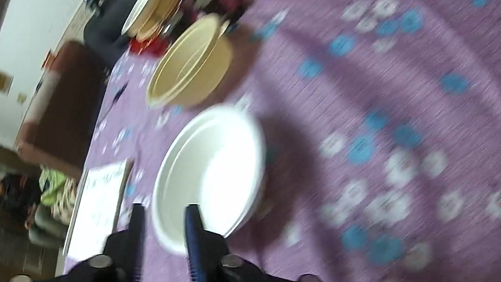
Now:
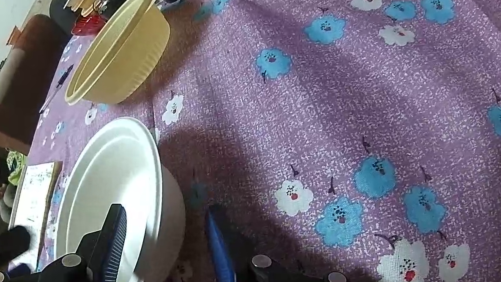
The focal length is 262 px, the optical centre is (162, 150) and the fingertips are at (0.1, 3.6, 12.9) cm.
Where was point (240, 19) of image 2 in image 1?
[285, 41]
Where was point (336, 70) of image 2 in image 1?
[348, 71]
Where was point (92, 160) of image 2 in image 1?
[185, 144]
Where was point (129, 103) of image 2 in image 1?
[201, 105]
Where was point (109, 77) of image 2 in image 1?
[195, 81]
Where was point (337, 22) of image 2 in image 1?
[348, 40]
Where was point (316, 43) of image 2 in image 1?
[335, 56]
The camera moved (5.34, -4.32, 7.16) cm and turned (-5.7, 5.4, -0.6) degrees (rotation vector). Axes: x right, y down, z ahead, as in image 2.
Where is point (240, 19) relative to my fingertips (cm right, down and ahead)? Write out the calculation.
Same point in image 1: (285, 41)
Lens distortion: too large to triangulate
Depth ≈ 17.6 cm
Right of the camera ≈ 6.0 cm
Down from the camera ≈ -10.0 cm
Offset = (right, down, depth) - fingertips = (6.0, -10.0, 17.6) - (0.1, 3.6, 12.9) = (5.9, -13.6, 4.7) cm
Between the fingers? no
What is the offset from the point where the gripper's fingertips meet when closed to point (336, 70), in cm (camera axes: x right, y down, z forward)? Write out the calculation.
Same point in image 1: (348, 71)
Lens distortion: too large to triangulate
Depth ≈ 11.0 cm
Right of the camera ≈ 9.1 cm
Down from the camera ≈ -4.2 cm
Offset = (right, down, depth) - fingertips = (9.1, -4.2, 11.0) - (0.1, 3.6, 12.9) = (9.0, -7.8, -1.9) cm
Between the fingers? no
